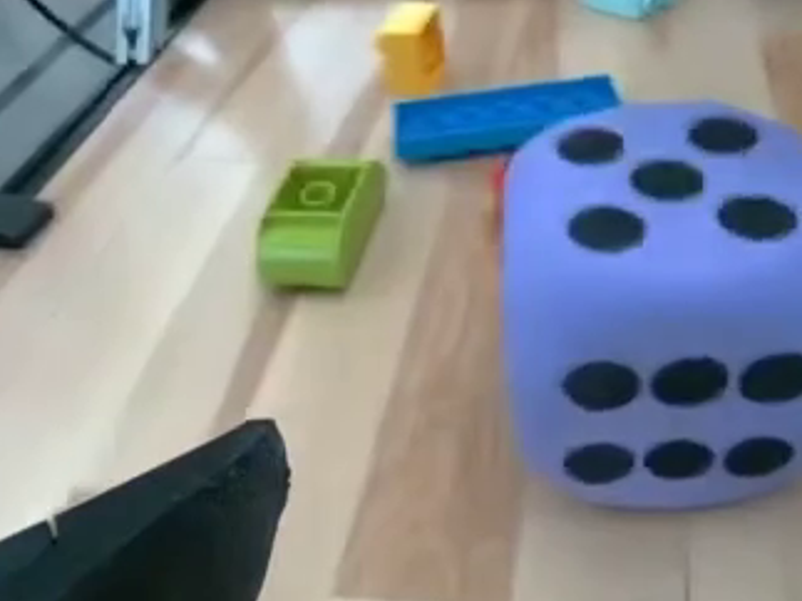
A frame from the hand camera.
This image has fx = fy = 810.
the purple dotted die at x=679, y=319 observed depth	168 millimeters
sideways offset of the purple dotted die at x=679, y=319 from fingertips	25 millimeters to the right
